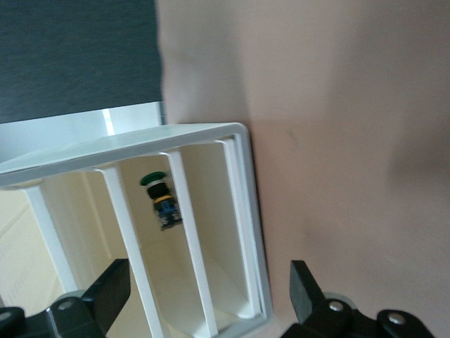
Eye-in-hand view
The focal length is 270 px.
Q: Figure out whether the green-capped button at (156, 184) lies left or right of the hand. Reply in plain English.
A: To bring the tool in line with the green-capped button at (156, 184), nudge it left.
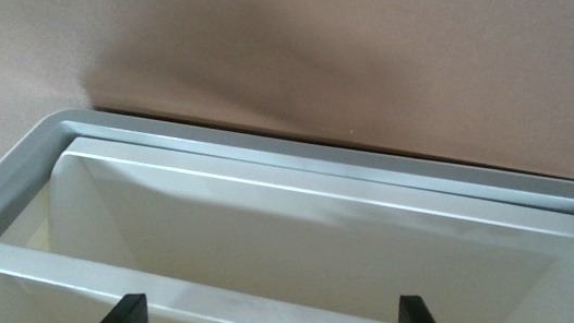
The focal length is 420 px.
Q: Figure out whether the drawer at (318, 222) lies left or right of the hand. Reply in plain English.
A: To bring the tool in line with the drawer at (318, 222), nudge it right.
